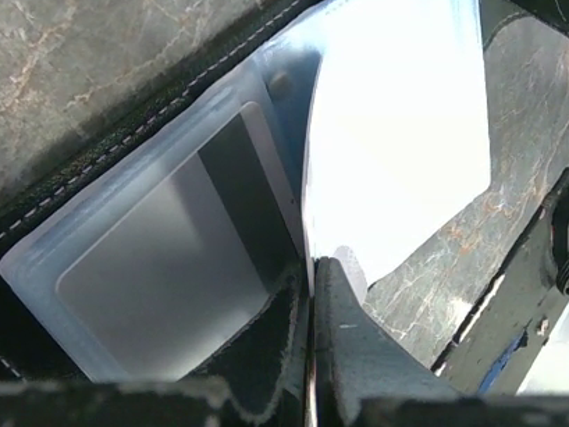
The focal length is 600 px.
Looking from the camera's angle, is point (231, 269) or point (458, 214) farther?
point (458, 214)

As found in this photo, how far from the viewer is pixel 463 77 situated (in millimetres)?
179

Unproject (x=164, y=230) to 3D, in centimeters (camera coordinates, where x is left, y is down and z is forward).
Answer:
(2.4, 0.3, 12.4)

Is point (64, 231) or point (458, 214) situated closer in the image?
point (64, 231)

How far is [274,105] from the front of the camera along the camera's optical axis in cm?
13.6

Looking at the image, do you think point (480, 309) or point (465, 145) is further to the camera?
point (480, 309)

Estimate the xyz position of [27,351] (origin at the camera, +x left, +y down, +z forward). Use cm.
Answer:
(4.6, 2.5, 11.1)

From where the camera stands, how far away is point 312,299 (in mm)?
114

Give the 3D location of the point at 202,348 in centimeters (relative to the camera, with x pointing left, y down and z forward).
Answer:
(1.9, 3.1, 14.1)

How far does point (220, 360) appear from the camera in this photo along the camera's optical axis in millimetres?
87

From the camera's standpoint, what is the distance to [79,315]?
11.6cm

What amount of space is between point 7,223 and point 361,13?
3.58 inches

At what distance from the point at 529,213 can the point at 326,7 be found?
0.199 metres

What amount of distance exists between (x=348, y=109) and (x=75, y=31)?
7.3 cm

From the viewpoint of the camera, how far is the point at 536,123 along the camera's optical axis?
26.3 centimetres

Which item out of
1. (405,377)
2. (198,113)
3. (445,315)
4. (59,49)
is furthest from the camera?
(445,315)

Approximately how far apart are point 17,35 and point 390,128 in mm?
101

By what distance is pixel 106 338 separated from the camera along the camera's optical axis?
121 mm

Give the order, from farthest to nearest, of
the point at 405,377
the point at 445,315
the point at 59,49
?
the point at 445,315, the point at 59,49, the point at 405,377

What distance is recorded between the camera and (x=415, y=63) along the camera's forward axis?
0.535 ft

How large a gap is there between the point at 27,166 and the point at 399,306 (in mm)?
153

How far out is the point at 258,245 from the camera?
0.473ft
